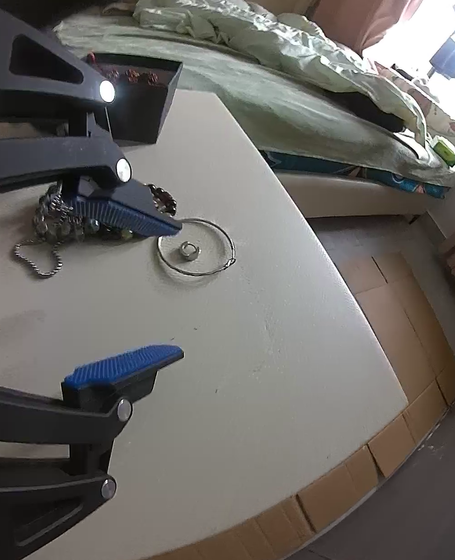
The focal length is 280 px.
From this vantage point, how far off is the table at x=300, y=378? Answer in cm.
15.1 cm.

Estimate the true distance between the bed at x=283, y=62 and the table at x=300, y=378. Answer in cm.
76.3 cm.

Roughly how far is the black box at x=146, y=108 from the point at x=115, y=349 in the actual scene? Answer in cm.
19.8 cm.

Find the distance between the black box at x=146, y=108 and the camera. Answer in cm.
20.2 cm.

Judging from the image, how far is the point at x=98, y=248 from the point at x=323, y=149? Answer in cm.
55.8 cm.

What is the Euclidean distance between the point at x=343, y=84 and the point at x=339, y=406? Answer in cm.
74.2 cm.

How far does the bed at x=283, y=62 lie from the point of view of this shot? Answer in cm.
55.9 cm.

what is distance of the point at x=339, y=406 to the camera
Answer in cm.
14.6 cm.

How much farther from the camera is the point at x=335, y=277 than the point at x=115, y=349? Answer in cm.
7.6 cm.

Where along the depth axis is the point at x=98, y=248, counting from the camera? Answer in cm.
16.1 cm.

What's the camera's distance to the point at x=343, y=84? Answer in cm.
54.1 cm.

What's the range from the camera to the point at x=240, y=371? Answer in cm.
14.4 cm.

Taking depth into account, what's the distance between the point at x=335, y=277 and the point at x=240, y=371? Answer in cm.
11.3 cm.

